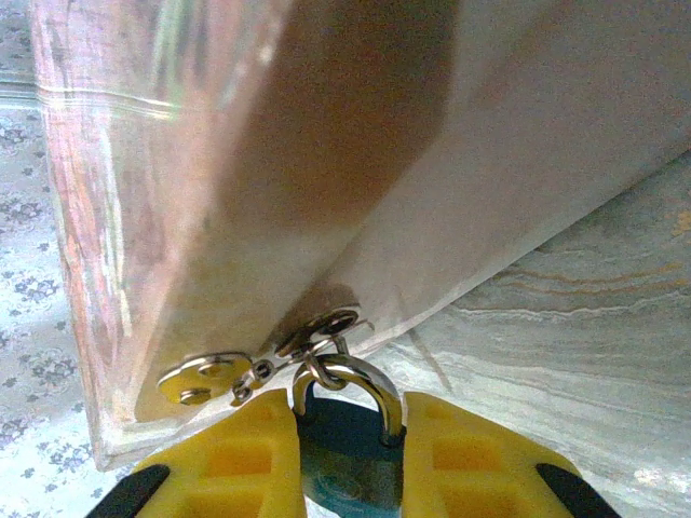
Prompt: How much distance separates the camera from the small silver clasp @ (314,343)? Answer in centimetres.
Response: about 9.2 cm

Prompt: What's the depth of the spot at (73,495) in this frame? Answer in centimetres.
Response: about 54.7 cm

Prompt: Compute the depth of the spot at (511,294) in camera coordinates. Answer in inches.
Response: about 4.6 in

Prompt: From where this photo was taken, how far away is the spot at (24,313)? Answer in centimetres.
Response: about 56.8 cm

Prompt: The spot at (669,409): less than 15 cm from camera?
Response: yes

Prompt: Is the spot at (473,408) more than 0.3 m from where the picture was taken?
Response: no

